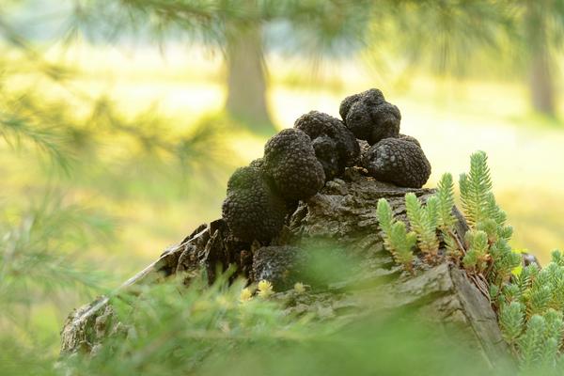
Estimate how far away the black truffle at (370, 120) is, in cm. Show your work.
Opposite edges: (345, 125), (397, 107)
Real span ≈ 3.7 cm
Span in pixels = √((397 − 345)² + (125 − 107)²) = 55 px
Focal length ≈ 2000 px
Distance = focal length × real span / span in pixels = 2000 × 3.7 / 55 = 134.5 cm
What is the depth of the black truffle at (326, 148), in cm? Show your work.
Opposite edges: (304, 113), (341, 174)
Real span ≈ 4.7 cm
Span in pixels = √((341 − 304)² + (174 − 113)²) = 71 px
Distance = focal length × real span / span in pixels = 2000 × 4.7 / 71 = 132.4 cm
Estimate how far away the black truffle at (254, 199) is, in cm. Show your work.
Opposite edges: (250, 165), (250, 242)
Real span ≈ 4.9 cm
Span in pixels = 242 − 165 = 77 px
Distance = focal length × real span / span in pixels = 2000 × 4.9 / 77 = 127.3 cm
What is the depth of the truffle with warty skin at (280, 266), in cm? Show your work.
Opposite edges: (252, 268), (302, 268)
Real span ≈ 3.2 cm
Span in pixels = 302 − 252 = 50 px
Distance = focal length × real span / span in pixels = 2000 × 3.2 / 50 = 128.0 cm
